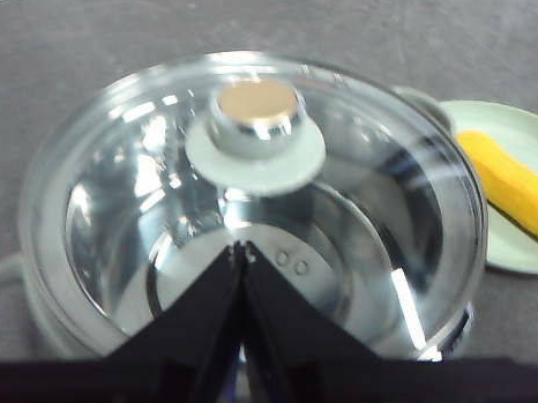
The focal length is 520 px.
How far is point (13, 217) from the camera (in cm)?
44.3
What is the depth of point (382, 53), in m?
0.629
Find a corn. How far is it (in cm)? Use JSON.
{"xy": [523, 191], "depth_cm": 42.0}
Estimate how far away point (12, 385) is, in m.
0.054
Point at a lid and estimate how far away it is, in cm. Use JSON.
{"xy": [255, 165], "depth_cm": 24.7}
